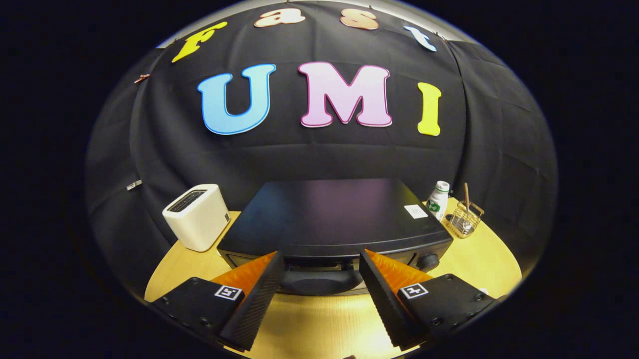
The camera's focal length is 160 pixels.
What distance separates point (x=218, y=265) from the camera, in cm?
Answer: 31.2 cm
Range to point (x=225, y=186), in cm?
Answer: 63.0 cm
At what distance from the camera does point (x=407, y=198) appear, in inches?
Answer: 10.9 in
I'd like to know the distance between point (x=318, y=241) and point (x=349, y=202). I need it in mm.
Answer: 110 mm
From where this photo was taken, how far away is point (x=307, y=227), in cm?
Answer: 21.8 cm
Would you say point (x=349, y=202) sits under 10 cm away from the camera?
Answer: no
